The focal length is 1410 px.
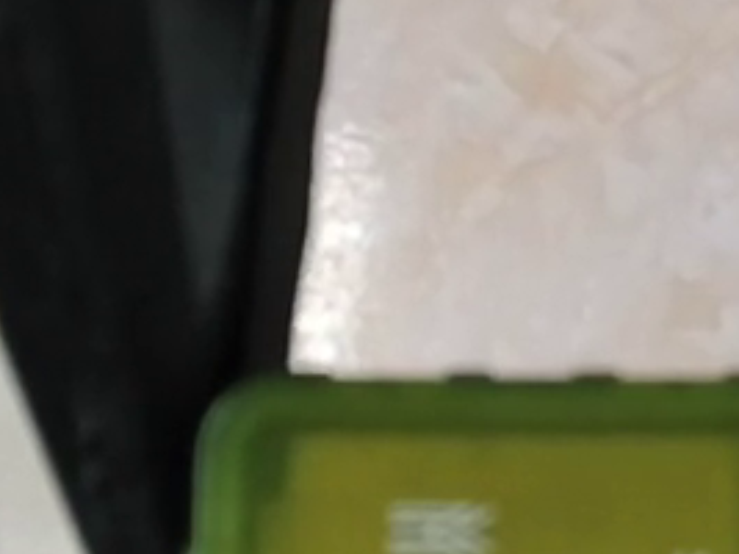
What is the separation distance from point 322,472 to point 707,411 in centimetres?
2.2

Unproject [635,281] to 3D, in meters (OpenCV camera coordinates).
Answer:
(0.045, 0.001, 0.236)

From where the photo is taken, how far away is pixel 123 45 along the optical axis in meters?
0.08

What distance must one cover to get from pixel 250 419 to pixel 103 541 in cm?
1.3

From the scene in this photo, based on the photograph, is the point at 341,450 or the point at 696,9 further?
the point at 696,9

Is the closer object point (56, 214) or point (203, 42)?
point (56, 214)

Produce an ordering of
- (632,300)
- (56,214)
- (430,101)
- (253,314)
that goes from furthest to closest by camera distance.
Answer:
(430,101) → (632,300) → (253,314) → (56,214)

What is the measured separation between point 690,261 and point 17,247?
173 millimetres

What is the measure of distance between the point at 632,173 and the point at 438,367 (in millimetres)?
48

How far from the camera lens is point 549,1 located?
0.26 m

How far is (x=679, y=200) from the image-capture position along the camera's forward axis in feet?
0.78

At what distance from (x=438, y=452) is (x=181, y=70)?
0.118 ft

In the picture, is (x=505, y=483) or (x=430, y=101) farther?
(x=430, y=101)

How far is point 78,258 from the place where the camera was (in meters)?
0.08

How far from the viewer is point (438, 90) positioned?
260 mm

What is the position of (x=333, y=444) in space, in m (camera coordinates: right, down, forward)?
(-0.002, 0.010, 0.081)

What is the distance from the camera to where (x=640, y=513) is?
0.08 metres

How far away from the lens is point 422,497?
80 mm

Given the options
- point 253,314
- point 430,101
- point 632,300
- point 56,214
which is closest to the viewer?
point 56,214

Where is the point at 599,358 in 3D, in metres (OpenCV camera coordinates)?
(0.038, 0.014, 0.232)

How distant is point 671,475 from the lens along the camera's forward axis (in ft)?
0.26

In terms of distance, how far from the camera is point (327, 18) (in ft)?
0.36

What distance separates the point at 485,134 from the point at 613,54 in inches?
1.09
